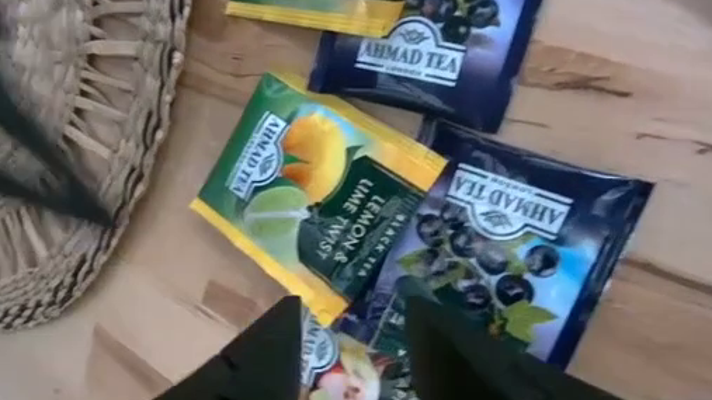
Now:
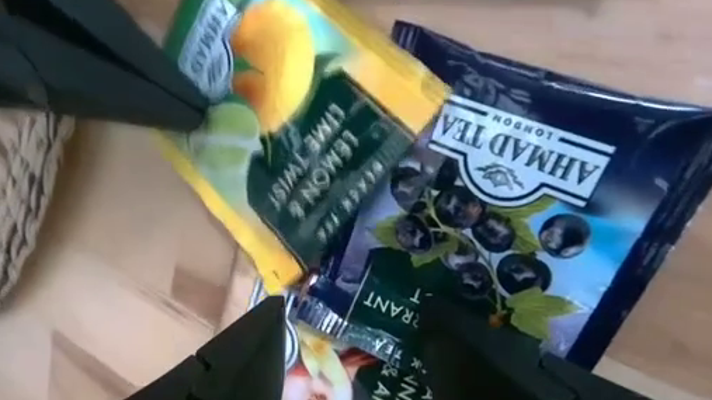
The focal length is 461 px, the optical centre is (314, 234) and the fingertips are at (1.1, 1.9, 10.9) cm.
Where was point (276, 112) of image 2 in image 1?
[320, 189]
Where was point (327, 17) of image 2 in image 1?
[353, 122]
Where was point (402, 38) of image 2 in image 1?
[426, 130]
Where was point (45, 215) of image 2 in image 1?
[112, 253]
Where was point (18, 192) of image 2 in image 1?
[93, 231]
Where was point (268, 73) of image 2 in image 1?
[313, 163]
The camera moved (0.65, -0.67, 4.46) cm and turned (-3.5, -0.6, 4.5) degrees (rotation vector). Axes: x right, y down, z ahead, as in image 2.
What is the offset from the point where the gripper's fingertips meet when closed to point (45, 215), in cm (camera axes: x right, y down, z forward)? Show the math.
Same point in image 1: (112, 253)
Lens distortion: small
Corrected for the turn = (112, 253) rotated by (3.5, 0.6, -4.5) degrees = (119, 240)
Parallax in x = 119 - 45 = 74 px
Pixels from centre = 119 - 314 = -195 px
Depth = (focal length * move right - pixels from centre * move ahead) / parallax = (461 * 0.65 - (-195) * 4.46) / 74 = (299.65 - (-869.7)) / 74 = 1169.35 / 74 = 15.8 cm
Right of the camera = (x - centre x) * depth / focal length = (45 - 314) * 15.8 / 461 = -9.2 cm
Down from the camera = (y - centre y) * depth / focal length = (215 - 234) * 15.8 / 461 = -0.7 cm
Offset = (right, down, depth) - fingertips = (-9.2, -0.7, 15.8) - (1.1, 1.9, 10.9) = (-10.3, -2.6, 4.9) cm
Between the fingers? no
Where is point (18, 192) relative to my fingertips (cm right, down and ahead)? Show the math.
Same point in image 1: (93, 231)
Lens distortion: small
Corrected for the turn = (93, 231) rotated by (3.5, 0.6, -4.5) degrees = (98, 220)
Parallax in x = 98 - 18 = 80 px
Pixels from centre = 98 - 314 = -216 px
Depth = (focal length * move right - pixels from centre * move ahead) / parallax = (461 * 0.65 - (-216) * 4.46) / 80 = (299.65 - (-963.36)) / 80 = 1263.01 / 80 = 15.8 cm
Right of the camera ≈ -10.3 cm
Down from the camera ≈ -1.5 cm
Offset = (right, down, depth) - fingertips = (-10.3, -1.5, 15.8) - (1.1, 1.9, 10.9) = (-11.4, -3.4, 4.9) cm
Between the fingers? no
